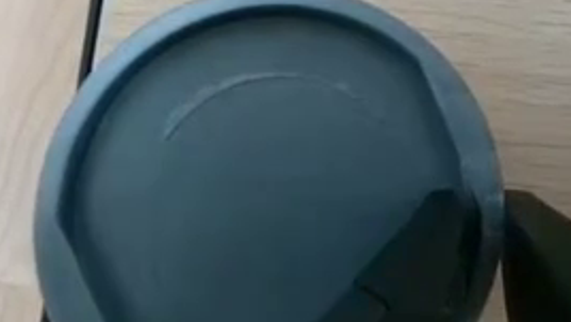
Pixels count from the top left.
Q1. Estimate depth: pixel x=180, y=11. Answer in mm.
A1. 118 millimeters

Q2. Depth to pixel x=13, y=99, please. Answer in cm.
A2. 21.7 centimeters

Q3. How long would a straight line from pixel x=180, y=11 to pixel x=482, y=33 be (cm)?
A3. 5.8 centimeters

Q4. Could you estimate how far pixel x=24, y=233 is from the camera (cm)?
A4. 21.4 centimeters

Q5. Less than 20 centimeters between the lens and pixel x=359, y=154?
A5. Yes

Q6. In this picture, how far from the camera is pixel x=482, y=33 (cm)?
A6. 13.3 centimeters

